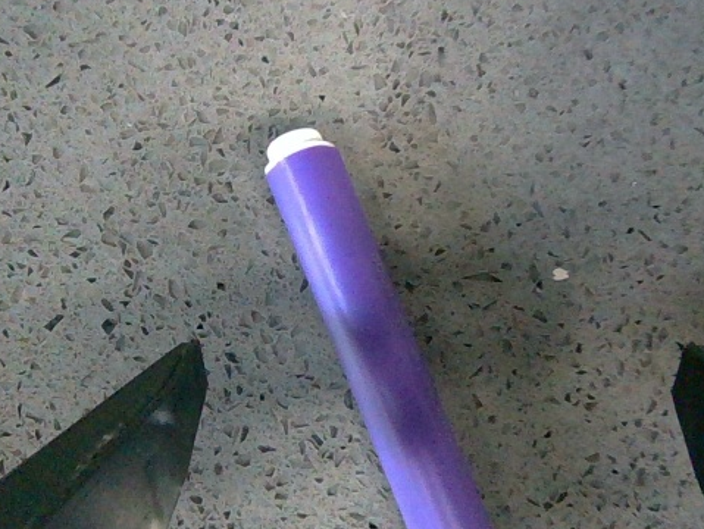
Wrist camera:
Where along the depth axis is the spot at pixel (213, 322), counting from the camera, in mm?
I'd say 122 mm.
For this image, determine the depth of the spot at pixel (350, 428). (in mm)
Close to 119 mm.
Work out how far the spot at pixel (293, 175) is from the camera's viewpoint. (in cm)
The camera is 11.2 cm from the spot at pixel (293, 175).
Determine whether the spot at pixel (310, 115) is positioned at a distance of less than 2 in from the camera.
No.
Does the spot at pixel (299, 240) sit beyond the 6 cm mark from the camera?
Yes.
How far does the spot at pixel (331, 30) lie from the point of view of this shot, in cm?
13.0 cm from the camera.
